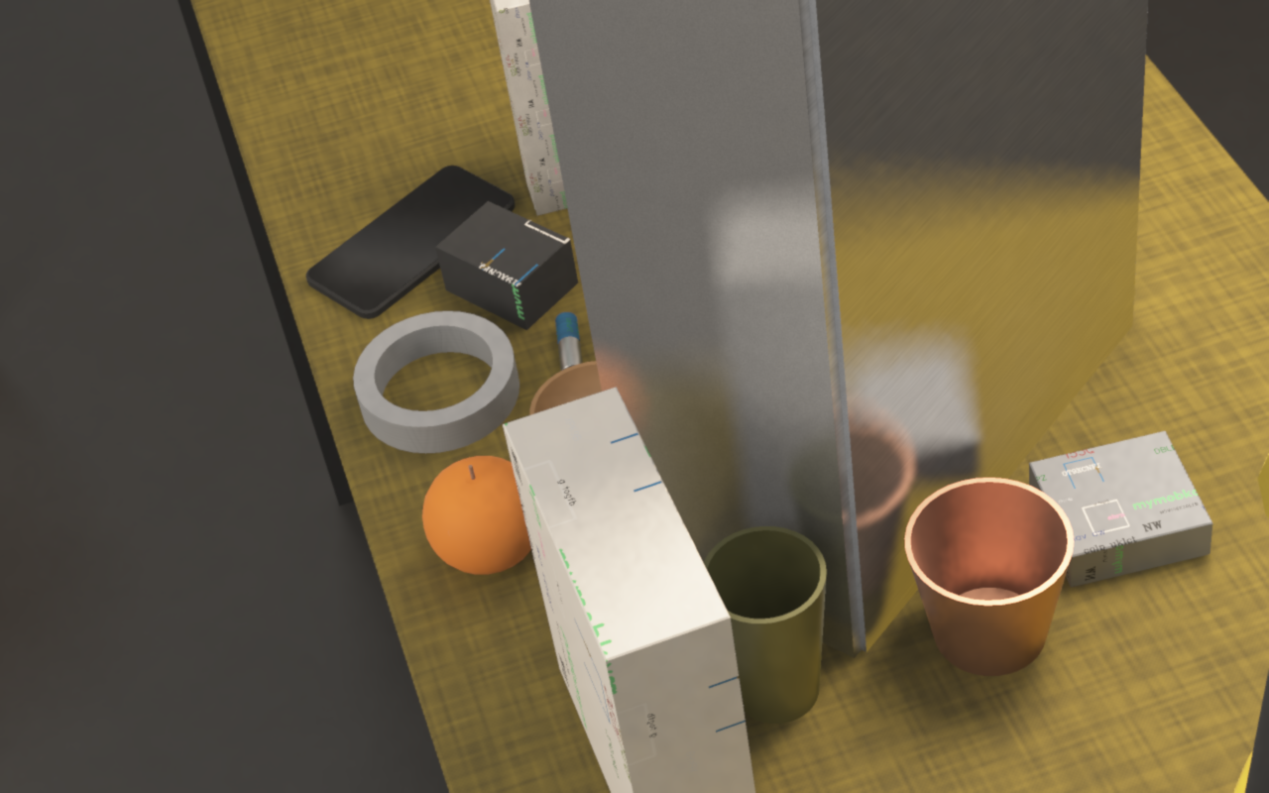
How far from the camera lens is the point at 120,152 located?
9.279 feet

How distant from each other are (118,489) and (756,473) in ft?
4.405

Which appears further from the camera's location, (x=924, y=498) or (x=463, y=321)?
(x=463, y=321)

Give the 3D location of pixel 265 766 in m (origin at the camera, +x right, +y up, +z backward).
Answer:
(-0.344, -0.345, -2.155)

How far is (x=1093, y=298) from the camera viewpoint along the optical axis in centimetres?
137.3

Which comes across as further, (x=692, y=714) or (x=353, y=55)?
(x=353, y=55)

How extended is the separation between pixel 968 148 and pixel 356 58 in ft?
2.318

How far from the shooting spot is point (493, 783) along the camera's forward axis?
1.264m

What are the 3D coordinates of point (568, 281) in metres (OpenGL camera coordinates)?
(-0.043, 0.076, -1.525)

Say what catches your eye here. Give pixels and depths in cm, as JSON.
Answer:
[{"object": "cup", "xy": [778, 644], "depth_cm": 120.7}, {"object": "box", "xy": [507, 265], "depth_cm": 149.5}]

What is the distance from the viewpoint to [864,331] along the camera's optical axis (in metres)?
1.136

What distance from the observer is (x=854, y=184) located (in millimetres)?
1069

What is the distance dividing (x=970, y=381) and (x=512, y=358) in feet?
1.062

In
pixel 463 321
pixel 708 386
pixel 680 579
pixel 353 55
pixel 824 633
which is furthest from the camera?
pixel 353 55

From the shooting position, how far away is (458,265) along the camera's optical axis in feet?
4.963

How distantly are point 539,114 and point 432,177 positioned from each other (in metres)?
0.123

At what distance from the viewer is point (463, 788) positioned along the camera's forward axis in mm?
1264

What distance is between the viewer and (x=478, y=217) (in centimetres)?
153.1
